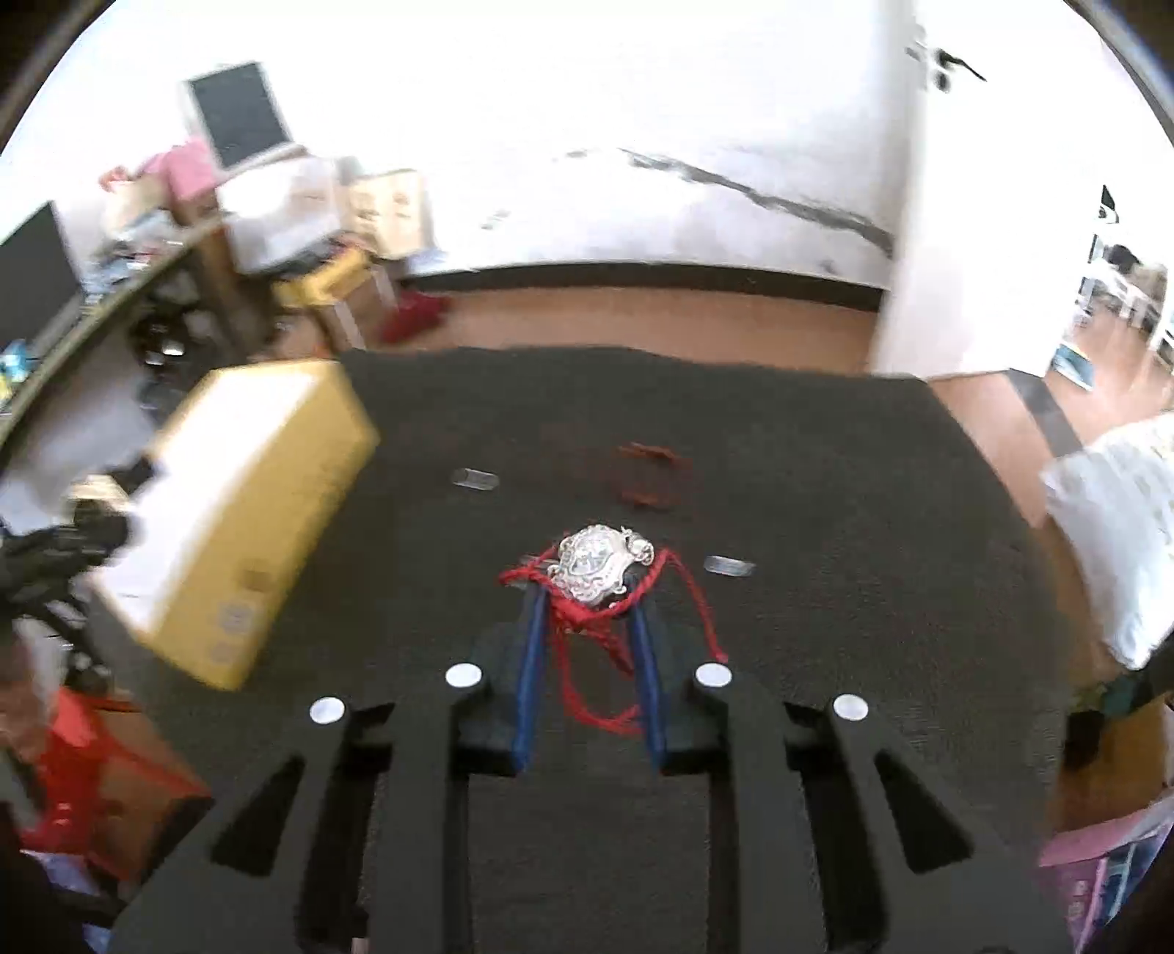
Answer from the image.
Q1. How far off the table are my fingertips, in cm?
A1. 16.3

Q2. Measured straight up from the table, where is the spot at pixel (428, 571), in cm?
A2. 0.0

